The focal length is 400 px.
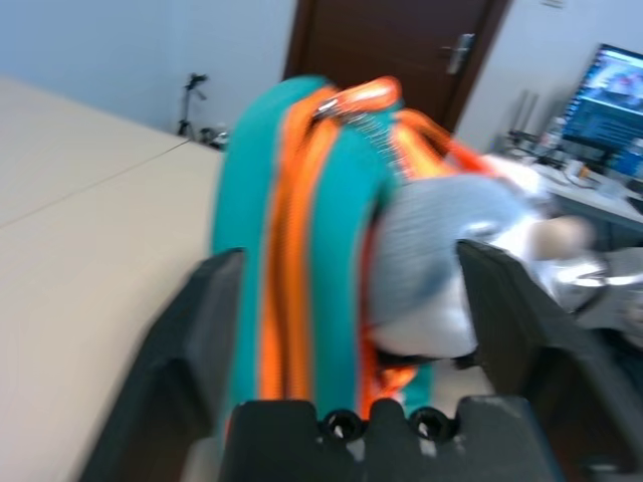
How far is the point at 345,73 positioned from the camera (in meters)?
2.232

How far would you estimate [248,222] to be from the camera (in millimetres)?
157

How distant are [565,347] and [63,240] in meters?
0.450

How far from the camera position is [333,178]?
15.2 centimetres

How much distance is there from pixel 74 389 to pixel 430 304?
26.4cm

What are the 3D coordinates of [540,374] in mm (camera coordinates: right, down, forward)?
(44, 27, 80)

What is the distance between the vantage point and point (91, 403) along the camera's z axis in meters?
0.272

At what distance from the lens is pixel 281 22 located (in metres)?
2.105

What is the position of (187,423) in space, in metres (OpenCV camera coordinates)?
(-0.029, 0.039, 0.086)

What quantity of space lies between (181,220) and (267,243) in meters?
0.374

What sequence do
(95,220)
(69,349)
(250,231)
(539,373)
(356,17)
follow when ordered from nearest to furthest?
(539,373) → (250,231) → (69,349) → (95,220) → (356,17)

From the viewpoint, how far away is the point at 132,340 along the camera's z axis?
326mm

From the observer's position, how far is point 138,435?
2.69 inches

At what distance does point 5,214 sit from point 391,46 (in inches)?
83.07

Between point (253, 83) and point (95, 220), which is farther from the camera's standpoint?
point (253, 83)

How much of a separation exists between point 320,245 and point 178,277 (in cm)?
30.1

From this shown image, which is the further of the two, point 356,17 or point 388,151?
point 356,17

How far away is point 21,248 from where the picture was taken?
1.230ft

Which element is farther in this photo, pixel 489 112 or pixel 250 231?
pixel 489 112

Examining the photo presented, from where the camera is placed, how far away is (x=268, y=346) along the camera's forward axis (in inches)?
6.16

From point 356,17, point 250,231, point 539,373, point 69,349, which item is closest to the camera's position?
point 539,373

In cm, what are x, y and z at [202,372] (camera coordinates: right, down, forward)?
(-2.6, 2.8, 8.5)

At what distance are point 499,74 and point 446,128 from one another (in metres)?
0.367
